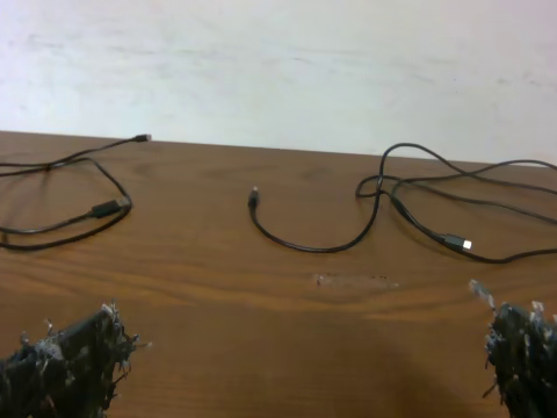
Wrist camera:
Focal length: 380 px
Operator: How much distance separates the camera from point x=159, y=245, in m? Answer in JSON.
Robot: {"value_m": 0.396}
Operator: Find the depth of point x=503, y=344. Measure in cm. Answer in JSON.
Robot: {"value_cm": 8.5}
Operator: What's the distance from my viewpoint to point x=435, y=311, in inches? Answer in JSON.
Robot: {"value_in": 12.9}
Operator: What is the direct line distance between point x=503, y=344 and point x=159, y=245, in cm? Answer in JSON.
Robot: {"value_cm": 35.7}
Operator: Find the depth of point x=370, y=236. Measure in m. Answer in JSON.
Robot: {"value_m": 0.421}
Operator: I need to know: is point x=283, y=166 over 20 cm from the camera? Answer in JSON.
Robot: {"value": true}
